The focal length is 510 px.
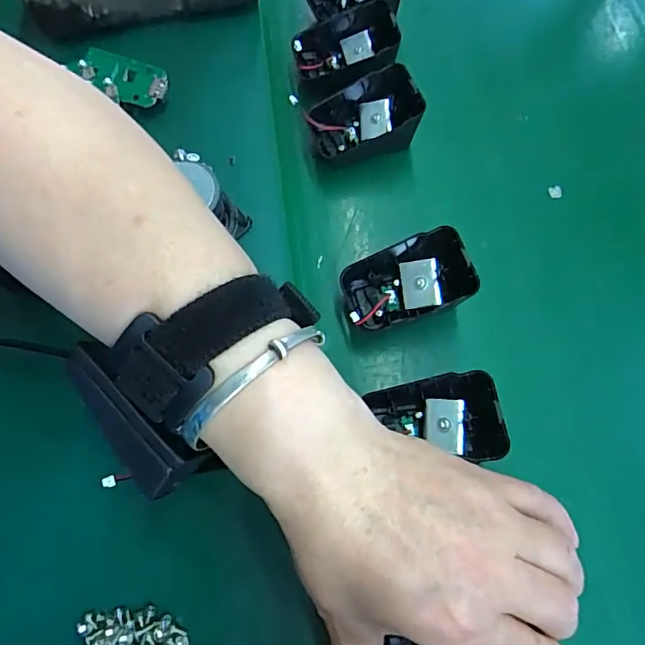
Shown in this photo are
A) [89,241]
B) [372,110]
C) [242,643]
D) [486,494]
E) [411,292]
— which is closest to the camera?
[89,241]

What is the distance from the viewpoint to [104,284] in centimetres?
17.5

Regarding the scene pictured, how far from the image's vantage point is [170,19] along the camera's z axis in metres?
0.373

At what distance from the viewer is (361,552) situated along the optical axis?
0.173 metres

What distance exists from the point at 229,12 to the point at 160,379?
31.6cm

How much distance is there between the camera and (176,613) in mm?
240

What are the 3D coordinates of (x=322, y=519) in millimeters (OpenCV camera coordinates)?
(0, 68, 176)

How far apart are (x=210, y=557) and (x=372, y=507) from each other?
0.352ft

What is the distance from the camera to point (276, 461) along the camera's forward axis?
6.93 inches

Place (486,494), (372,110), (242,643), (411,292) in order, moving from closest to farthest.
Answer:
(486,494), (242,643), (411,292), (372,110)

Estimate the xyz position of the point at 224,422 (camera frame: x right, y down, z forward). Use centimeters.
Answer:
(-3.4, 3.4, 17.6)

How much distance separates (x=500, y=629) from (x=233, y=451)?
0.111 meters

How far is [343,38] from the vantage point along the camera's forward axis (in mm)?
355

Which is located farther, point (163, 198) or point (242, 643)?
point (242, 643)

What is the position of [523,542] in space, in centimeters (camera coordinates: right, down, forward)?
(7.5, 8.1, 18.9)

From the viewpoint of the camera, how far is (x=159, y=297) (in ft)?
0.572

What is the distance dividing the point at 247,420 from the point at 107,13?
335 mm

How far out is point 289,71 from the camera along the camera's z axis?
37.9 centimetres

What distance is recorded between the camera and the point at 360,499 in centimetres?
17.9

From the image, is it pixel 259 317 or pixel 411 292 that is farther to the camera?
pixel 411 292

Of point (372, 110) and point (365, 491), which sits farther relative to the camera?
point (372, 110)

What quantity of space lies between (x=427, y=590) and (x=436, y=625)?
0.036 ft

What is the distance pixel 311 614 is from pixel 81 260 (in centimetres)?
18.4
